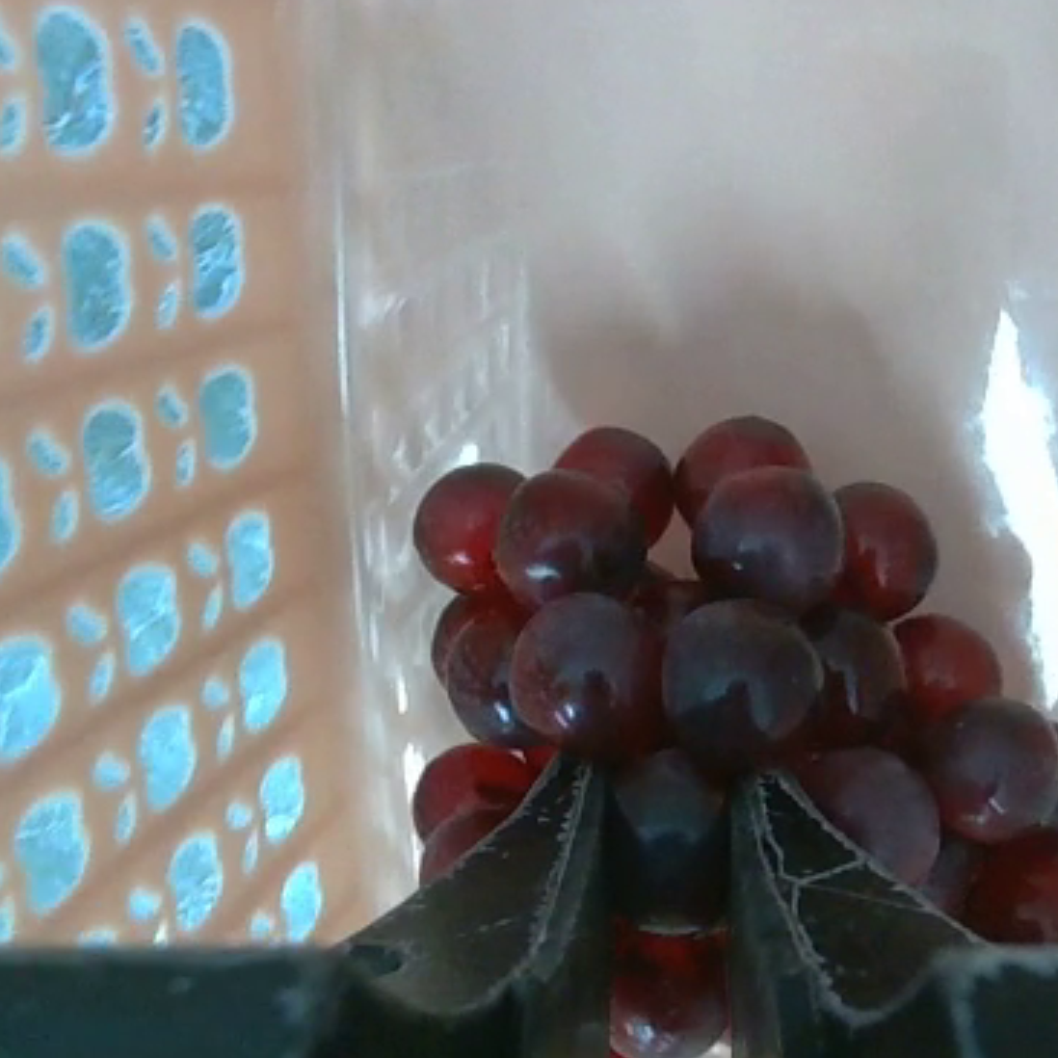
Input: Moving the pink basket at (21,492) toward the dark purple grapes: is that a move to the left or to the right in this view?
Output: right
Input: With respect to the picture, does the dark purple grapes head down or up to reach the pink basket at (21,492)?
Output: up
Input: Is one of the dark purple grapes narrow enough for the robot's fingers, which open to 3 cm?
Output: yes
